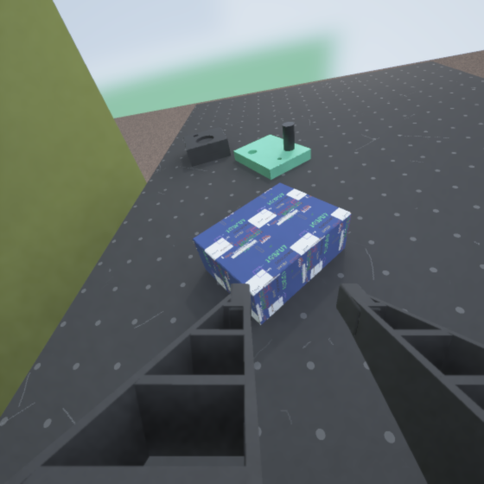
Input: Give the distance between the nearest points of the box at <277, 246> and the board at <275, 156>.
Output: about 9 cm
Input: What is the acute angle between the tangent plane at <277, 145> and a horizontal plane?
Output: about 0 deg
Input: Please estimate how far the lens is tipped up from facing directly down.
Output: about 46 deg
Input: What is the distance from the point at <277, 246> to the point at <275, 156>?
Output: about 22 cm
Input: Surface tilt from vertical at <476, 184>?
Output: about 90 deg
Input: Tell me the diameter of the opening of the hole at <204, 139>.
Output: about 3 cm
